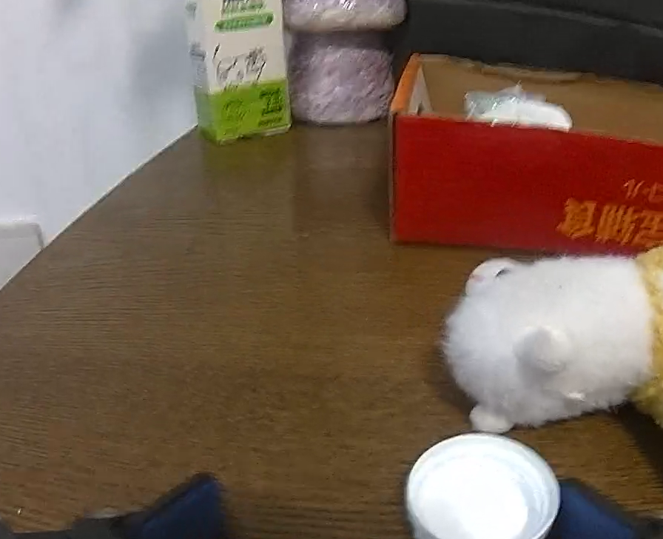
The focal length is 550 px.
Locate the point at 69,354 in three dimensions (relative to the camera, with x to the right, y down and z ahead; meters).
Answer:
(-0.119, 0.034, 0.228)

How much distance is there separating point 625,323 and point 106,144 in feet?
2.316

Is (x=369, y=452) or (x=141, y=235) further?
(x=141, y=235)

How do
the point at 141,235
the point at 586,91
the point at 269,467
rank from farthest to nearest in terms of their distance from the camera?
1. the point at 586,91
2. the point at 141,235
3. the point at 269,467

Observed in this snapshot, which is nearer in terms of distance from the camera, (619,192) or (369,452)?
(369,452)

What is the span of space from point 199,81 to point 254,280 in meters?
0.294

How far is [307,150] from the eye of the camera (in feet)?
1.474

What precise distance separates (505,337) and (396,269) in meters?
0.119

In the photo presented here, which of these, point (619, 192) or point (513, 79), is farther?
point (513, 79)

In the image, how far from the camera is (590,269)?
0.560 ft

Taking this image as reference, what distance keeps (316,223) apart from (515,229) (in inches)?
4.51

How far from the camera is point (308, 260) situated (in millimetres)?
287

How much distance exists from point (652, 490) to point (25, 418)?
233 mm

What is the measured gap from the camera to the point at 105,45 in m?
0.634

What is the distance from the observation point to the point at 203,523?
12.5 cm

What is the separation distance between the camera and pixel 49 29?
63.2cm

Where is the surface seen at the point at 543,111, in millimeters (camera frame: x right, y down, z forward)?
(131, -104, 323)

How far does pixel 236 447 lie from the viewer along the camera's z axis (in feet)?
0.579

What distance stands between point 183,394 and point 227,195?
201 millimetres

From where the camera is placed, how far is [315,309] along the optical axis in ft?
0.810

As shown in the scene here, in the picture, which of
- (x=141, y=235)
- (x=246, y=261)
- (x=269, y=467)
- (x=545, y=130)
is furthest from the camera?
(x=141, y=235)

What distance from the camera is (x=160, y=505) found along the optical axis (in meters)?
0.112

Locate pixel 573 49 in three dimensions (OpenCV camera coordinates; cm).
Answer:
(20.9, -20.6, 43.7)
